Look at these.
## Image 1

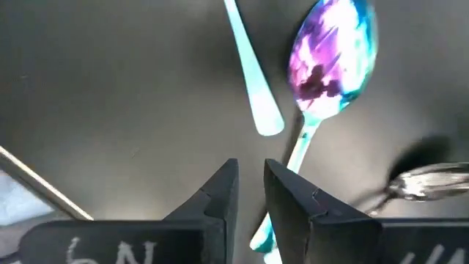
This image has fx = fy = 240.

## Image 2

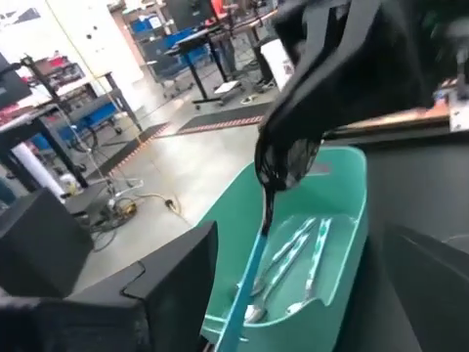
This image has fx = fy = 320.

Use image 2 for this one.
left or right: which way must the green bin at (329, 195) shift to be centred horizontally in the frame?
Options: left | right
left

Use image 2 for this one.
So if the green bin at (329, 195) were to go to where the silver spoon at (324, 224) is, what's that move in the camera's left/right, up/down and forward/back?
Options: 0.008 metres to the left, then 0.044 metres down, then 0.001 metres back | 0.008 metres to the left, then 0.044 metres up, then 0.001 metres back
0.008 metres to the left, then 0.044 metres down, then 0.001 metres back

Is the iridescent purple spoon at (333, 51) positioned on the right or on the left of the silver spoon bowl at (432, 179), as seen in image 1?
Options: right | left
left

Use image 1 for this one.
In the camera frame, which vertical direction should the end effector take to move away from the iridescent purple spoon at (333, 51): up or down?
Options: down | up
down

